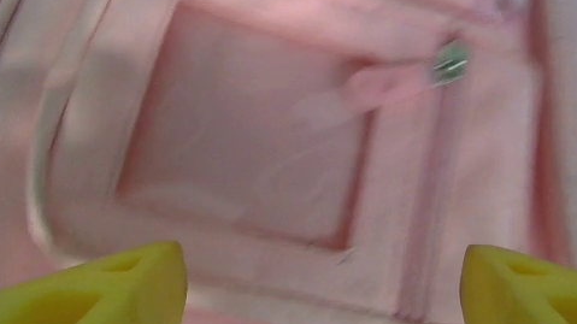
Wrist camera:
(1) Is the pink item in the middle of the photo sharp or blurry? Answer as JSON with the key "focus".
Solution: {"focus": "blurry"}
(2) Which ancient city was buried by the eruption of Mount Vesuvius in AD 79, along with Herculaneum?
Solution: Pompeii
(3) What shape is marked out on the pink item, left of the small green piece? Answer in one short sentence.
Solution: It has a four-sided panel with a paler border around it.
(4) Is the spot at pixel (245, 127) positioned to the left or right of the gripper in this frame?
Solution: left
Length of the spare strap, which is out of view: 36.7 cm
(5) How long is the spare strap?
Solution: 36.7 cm
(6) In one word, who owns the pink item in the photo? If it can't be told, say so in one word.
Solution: Unknown
